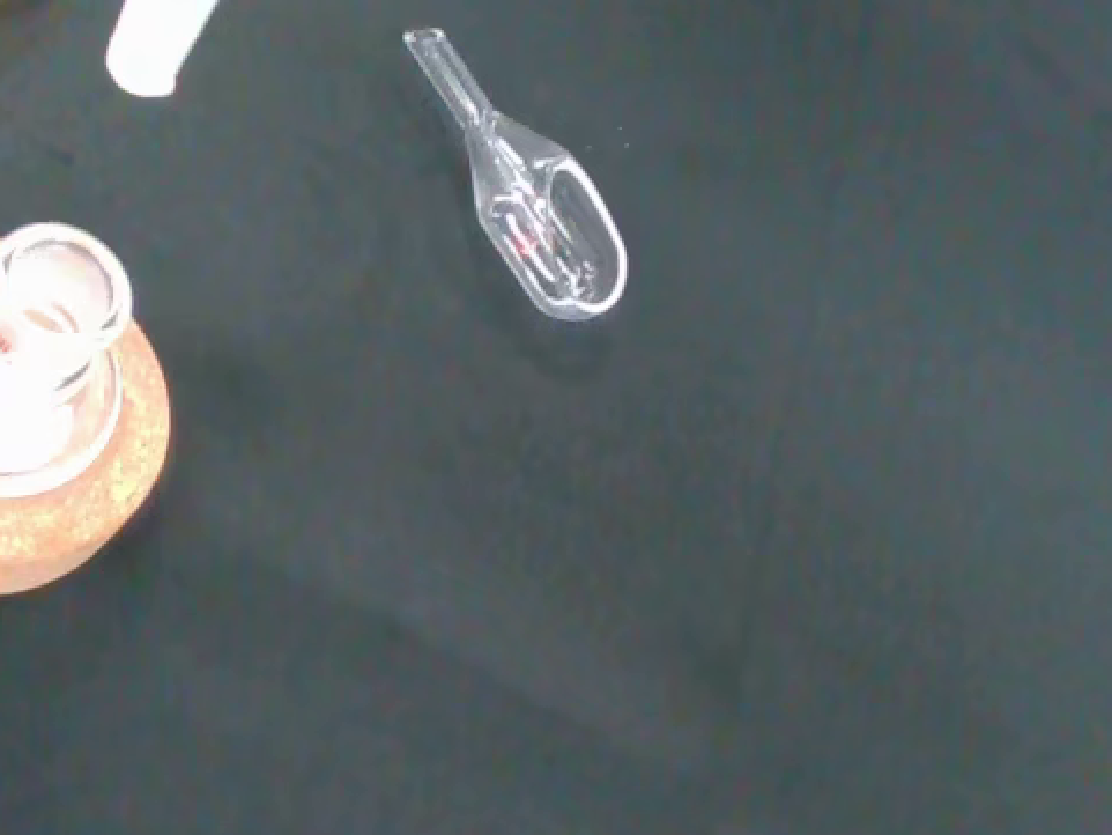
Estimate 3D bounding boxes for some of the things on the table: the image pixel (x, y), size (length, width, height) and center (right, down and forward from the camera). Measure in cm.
1. clear plastic scoop: [542, 211]; [10.5, 3.1, 2.3]; [-1.4, -7.9, 45.8] cm

